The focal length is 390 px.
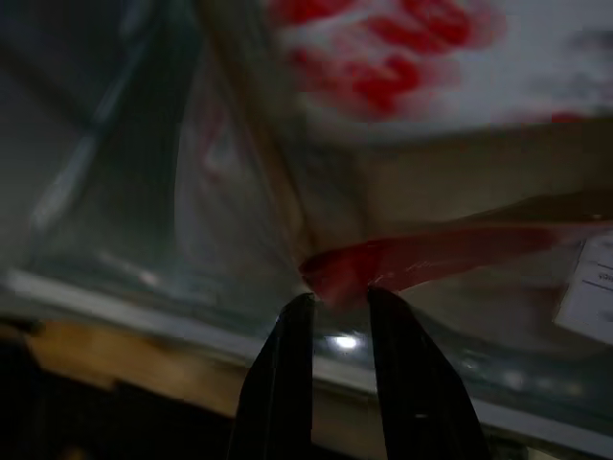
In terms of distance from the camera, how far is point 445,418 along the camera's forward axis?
2.69 inches

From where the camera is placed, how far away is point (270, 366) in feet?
0.261

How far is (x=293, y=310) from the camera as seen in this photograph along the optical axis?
0.307ft

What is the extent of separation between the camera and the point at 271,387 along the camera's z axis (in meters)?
0.075

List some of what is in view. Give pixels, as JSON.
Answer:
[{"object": "bag", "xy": [421, 259]}]

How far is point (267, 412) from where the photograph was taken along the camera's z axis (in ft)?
0.231

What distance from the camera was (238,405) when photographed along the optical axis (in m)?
0.074
